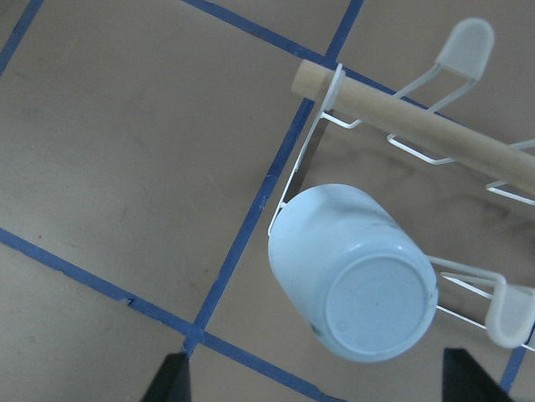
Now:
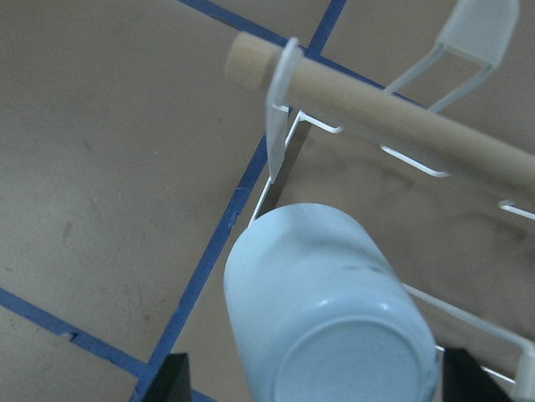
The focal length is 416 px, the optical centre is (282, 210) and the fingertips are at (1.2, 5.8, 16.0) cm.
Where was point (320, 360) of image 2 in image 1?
[356, 285]
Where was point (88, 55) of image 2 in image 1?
[137, 63]
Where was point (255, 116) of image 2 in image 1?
[281, 115]
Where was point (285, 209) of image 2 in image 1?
[317, 188]
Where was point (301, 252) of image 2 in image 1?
[336, 216]
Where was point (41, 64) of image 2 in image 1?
[98, 70]
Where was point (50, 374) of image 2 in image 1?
[111, 333]
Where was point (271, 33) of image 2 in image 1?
[294, 44]
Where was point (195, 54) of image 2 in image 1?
[229, 60]
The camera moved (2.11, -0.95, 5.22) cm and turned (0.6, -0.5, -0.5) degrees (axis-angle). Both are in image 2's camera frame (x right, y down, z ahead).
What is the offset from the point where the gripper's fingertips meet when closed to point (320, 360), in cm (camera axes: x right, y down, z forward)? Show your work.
In image 1: (356, 285)
Lens distortion: small
Without the rotation = (356, 285) rotated by (-0.6, 0.5, 0.5) degrees = (359, 290)
Shift in y = 290 - 360 = -70 px
Pixels from centre = 290 - 210 = 80 px
Depth = (focal length * move down - pixels from centre * move ahead) / shift = (416 * (-0.95) - 80 * 5.22) / (-70) = (-395.2 - 417.6) / (-70) = -812.8 / (-70) = 11.6 cm
Right of the camera = (x - centre x) * depth / focal length = (320 - 282) * 11.6 / 416 = 1.1 cm
Down from the camera = (y - centre y) * depth / focal length = (360 - 210) * 11.6 / 416 = 4.2 cm
From the fingertips = (right, down, depth) - fingertips = (1.1, 4.2, 11.6) - (1.2, 5.8, 16.0) = (-0.1, -1.6, -4.4) cm
Between the fingers? no
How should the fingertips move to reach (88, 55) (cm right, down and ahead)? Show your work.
In image 1: (137, 63)
Lens distortion: small
Without the rotation = (137, 63) rotated by (-0.6, 0.5, 0.5) degrees = (143, 67)
Shift in x = 143 - 88 = 55 px
Pixels from centre = 143 - 282 = -139 px
Depth = (focal length * move right - pixels from centre * move ahead) / shift = (416 * 2.11 - (-139) * 5.22) / 55 = (877.76 - (-725.58)) / 55 = 1603.34 / 55 = 29.2 cm
Right of the camera = (x - centre x) * depth / focal length = (88 - 282) * 29.2 / 416 = -13.6 cm
Down from the camera = (y - centre y) * depth / focal length = (55 - 210) * 29.2 / 416 = -10.9 cm
From the fingertips = (right, down, depth) - fingertips = (-13.6, -10.9, 29.2) - (1.2, 5.8, 16.0) = (-14.8, -16.7, 13.2) cm
Between the fingers? no
